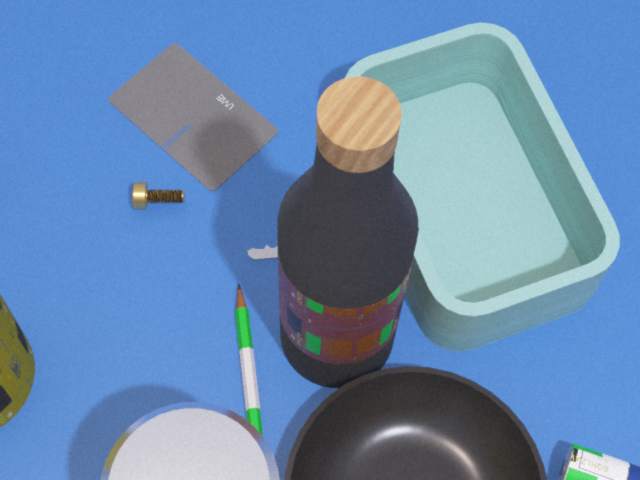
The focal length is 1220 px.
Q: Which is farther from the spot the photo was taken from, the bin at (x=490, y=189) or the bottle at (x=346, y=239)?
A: bin
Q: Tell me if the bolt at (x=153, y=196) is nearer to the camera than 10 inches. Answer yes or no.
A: No.
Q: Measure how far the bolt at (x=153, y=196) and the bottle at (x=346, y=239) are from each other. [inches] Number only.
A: 8.1
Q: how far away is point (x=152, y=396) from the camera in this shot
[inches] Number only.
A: 24.6
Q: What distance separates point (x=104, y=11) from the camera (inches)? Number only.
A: 28.4
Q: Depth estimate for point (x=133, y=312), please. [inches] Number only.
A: 25.4
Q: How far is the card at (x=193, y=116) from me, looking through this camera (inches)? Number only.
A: 27.2
